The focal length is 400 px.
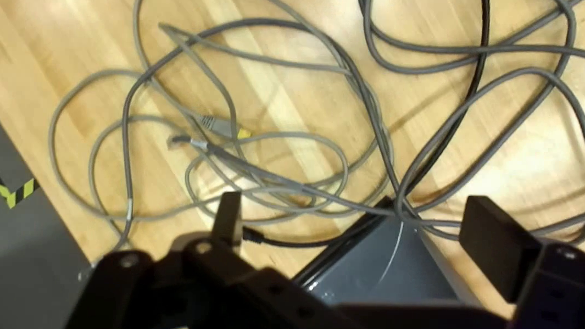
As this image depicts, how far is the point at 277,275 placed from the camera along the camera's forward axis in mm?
94

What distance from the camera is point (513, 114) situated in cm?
35.3

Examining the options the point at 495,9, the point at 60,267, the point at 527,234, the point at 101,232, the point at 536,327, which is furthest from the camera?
the point at 60,267

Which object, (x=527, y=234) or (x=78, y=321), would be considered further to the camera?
(x=527, y=234)

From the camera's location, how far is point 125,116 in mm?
432

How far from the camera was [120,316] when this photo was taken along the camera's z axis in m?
0.084

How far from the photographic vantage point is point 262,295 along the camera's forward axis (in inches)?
3.39

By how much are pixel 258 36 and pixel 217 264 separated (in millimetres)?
320

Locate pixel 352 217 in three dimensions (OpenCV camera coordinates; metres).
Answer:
(0.060, 0.053, 0.407)

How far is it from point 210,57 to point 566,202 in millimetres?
355

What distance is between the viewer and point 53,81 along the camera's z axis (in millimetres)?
450

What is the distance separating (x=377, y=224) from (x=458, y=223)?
73mm

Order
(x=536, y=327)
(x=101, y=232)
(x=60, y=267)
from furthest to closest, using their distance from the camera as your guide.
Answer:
(x=60, y=267)
(x=101, y=232)
(x=536, y=327)

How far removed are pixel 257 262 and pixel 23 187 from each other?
66.34 inches

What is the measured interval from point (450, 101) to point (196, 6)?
10.09 inches

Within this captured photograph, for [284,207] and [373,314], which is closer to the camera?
[373,314]

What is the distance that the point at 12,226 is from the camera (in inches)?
69.68

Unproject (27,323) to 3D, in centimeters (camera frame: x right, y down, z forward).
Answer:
(-127.6, 76.5, 190.0)

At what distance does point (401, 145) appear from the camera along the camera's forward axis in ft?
1.249

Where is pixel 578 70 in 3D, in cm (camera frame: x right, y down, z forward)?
(23.1, -7.6, 33.4)

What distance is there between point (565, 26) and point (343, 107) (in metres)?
0.187

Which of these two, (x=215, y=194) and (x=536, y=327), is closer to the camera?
(x=536, y=327)

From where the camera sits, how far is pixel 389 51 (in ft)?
1.195
